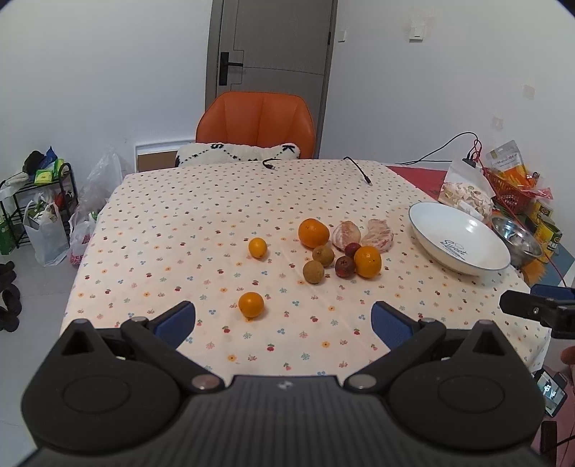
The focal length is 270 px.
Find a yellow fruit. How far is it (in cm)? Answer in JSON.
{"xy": [250, 304], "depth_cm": 25.2}
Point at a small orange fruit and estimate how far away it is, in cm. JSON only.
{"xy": [366, 258], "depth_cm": 31.1}
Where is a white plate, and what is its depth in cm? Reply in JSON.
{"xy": [456, 239], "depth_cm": 42.3}
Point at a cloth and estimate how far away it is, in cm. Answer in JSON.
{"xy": [172, 234], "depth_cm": 36.5}
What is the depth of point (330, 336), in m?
0.25
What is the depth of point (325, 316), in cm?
27.0
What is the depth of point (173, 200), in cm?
45.0
